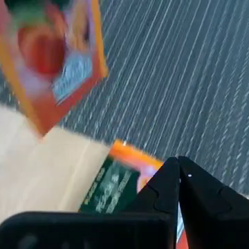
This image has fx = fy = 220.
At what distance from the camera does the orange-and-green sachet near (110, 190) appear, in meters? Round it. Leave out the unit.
0.15
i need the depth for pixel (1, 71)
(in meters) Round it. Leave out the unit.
0.18
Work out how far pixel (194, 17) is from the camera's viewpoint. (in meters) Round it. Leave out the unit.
0.18
